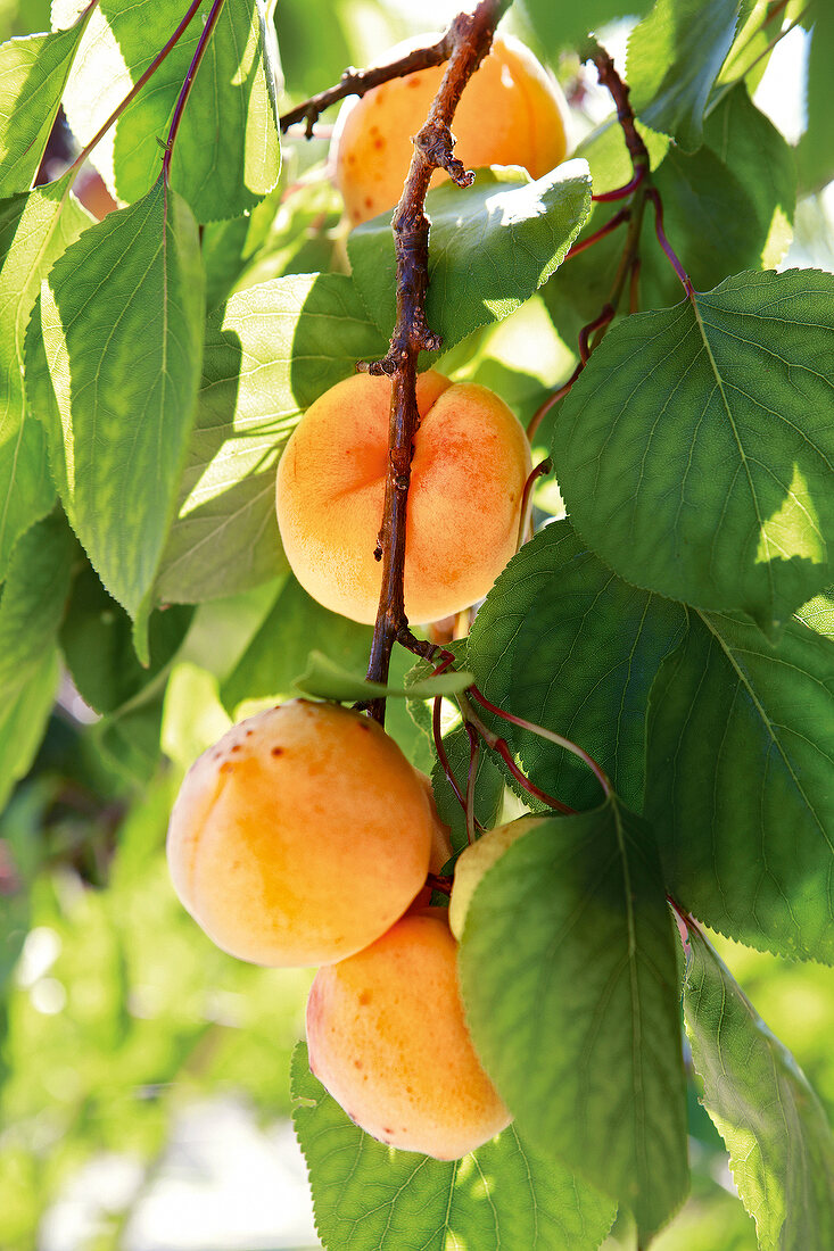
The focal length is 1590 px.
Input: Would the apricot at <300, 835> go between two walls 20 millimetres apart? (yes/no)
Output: no
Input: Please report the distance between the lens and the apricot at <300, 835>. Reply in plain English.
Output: The apricot at <300, 835> sits 264 millimetres from the camera.
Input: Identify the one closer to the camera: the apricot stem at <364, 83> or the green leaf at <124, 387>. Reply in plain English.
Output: In the comparison between the apricot stem at <364, 83> and the green leaf at <124, 387>, the closer to the camera is the green leaf.
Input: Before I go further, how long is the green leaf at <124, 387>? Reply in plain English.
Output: The maximum extent of the green leaf at <124, 387> is roughly 86 millimetres.
